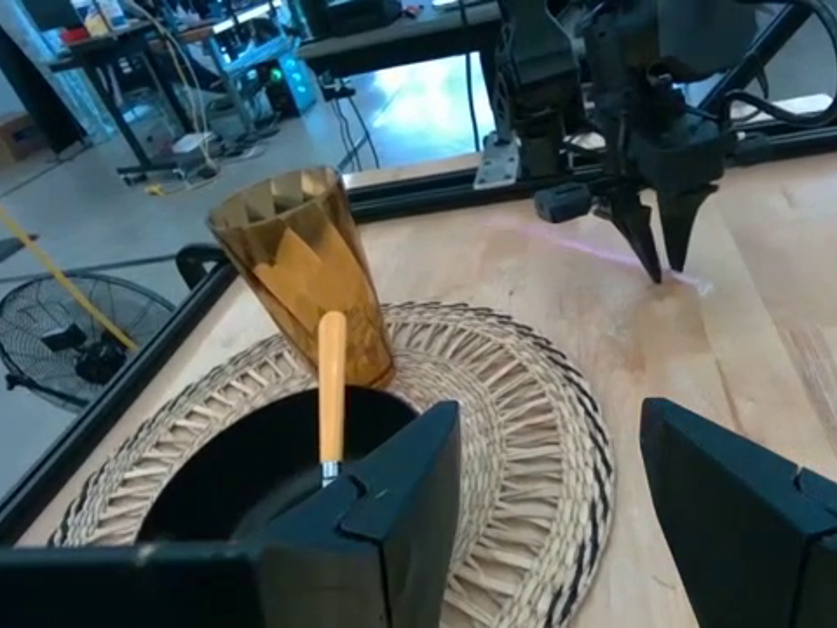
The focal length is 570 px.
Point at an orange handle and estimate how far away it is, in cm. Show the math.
Position in the image: (333, 323)
Edge pixels: (332, 311), (332, 461)
Size in pixels = 461 - 311 = 150 px
True size: about 9.4 cm
Distance from the camera = focal length * true size / size in pixels = 570 * 9.4 / 150 = 35.7 cm
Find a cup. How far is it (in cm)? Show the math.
Position in the image: (283, 225)
Edge pixels: (262, 301), (369, 269)
Size in pixels = sqrt((369 - 262)^2 + (301 - 269)^2) = 112 px
True size: about 7.2 cm
Distance from the camera = focal length * true size / size in pixels = 570 * 7.2 / 112 = 36.6 cm
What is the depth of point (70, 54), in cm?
355.7
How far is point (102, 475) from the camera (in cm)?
42.4
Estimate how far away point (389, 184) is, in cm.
74.1
